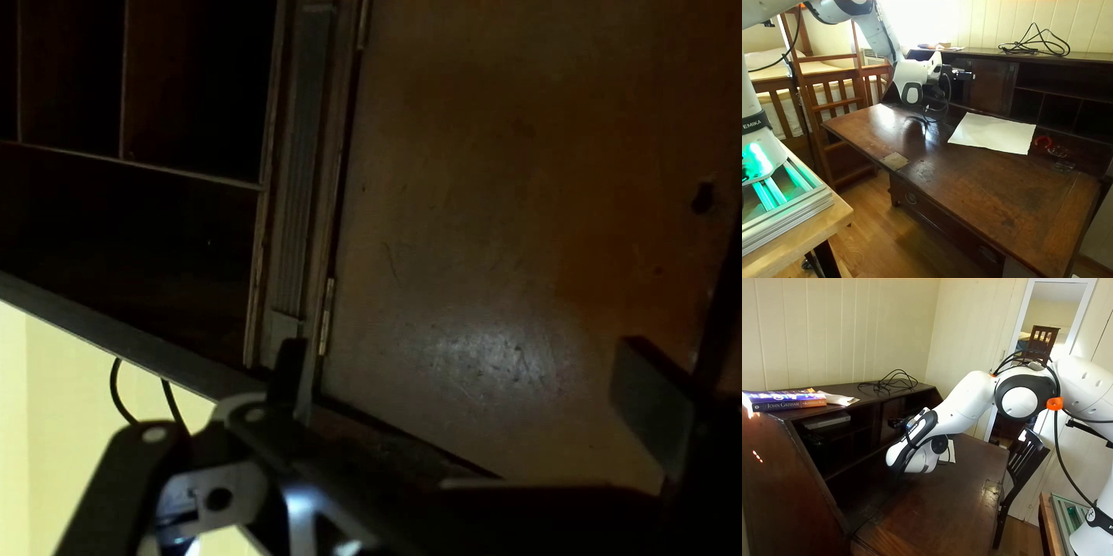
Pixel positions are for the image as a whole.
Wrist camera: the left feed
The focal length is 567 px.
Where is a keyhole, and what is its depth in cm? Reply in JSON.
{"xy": [704, 199], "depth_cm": 17.1}
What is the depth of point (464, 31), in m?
0.211
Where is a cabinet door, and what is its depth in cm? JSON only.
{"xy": [501, 216], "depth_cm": 21.0}
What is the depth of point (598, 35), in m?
0.184
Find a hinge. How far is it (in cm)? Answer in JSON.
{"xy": [326, 316], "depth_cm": 26.4}
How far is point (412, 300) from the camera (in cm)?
23.7
